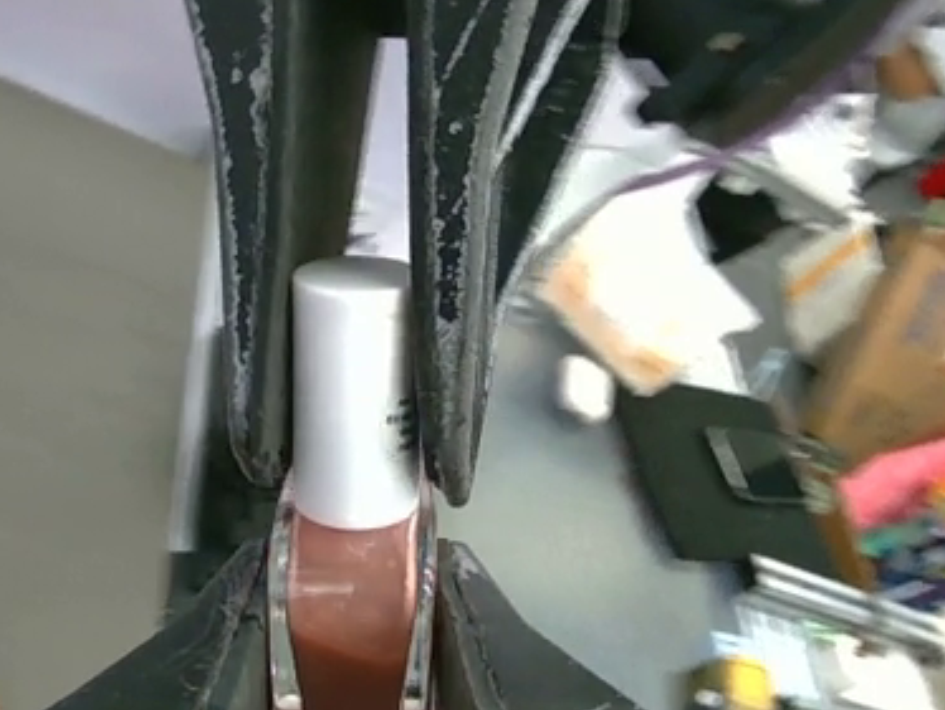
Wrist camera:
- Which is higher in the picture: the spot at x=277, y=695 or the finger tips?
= the finger tips
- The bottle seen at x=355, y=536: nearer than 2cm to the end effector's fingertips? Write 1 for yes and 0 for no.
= 0
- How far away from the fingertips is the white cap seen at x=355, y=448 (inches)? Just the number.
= 1.5
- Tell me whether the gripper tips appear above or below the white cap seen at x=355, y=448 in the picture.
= below
